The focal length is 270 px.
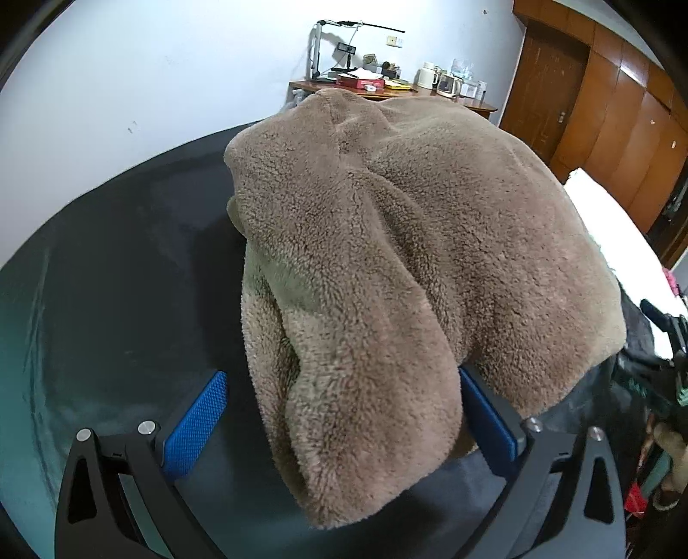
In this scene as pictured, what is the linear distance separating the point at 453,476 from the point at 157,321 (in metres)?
0.22

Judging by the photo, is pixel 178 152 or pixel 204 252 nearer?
pixel 204 252

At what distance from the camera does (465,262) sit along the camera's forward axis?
0.09 m

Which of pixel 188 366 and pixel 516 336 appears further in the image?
pixel 188 366

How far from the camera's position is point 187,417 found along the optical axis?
0.07 metres

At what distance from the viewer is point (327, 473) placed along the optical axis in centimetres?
5.8

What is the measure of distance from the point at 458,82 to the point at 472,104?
217mm

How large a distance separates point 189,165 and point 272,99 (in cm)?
125.3

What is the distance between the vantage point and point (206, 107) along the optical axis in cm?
95.0

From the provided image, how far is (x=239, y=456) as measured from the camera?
0.354 feet

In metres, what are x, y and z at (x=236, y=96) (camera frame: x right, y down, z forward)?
(-0.573, -1.003, 1.010)

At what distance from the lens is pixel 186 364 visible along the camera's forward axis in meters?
0.14

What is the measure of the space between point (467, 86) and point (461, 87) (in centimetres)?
17.2

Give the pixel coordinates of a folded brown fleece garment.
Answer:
[413, 241]

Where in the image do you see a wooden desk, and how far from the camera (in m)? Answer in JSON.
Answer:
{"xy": [477, 103], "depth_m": 1.480}

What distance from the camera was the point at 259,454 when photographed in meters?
0.11

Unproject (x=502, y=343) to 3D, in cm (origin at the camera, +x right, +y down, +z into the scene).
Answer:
(6.0, 2.2, 8.4)

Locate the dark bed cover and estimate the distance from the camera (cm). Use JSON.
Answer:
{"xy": [129, 275], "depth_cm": 16.9}

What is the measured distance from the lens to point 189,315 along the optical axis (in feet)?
0.51
